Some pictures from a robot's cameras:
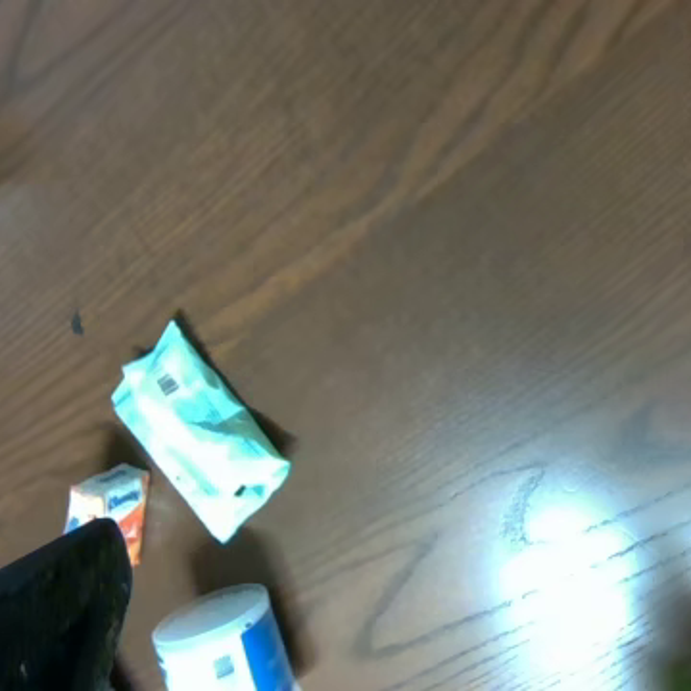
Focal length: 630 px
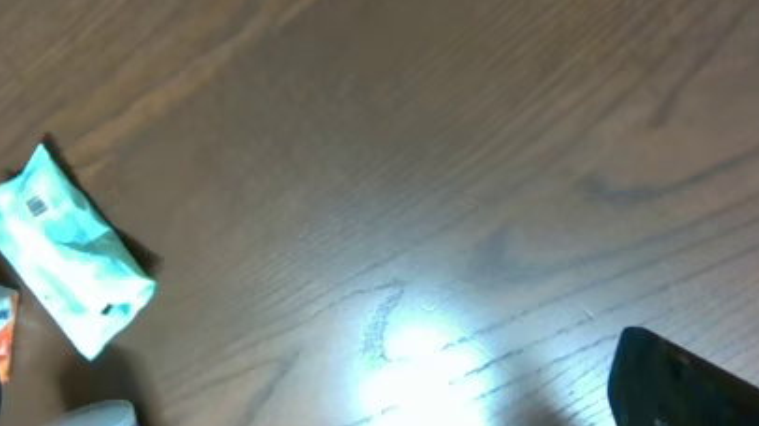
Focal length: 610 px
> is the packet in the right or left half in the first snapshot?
left
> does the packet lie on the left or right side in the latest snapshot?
left
